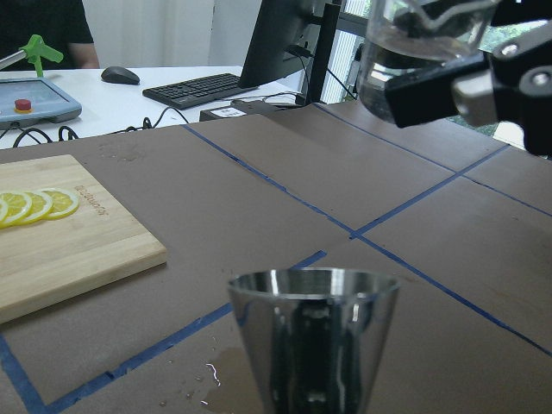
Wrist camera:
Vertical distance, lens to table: 280 millimetres
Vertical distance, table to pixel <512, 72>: 268 millimetres
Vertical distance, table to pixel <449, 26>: 275 millimetres
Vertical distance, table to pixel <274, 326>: 207 millimetres
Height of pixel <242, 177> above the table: 0 millimetres
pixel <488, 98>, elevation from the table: 259 millimetres
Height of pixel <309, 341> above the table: 207 millimetres
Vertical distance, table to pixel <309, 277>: 185 millimetres
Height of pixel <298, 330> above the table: 209 millimetres
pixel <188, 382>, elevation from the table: 0 millimetres
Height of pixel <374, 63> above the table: 256 millimetres
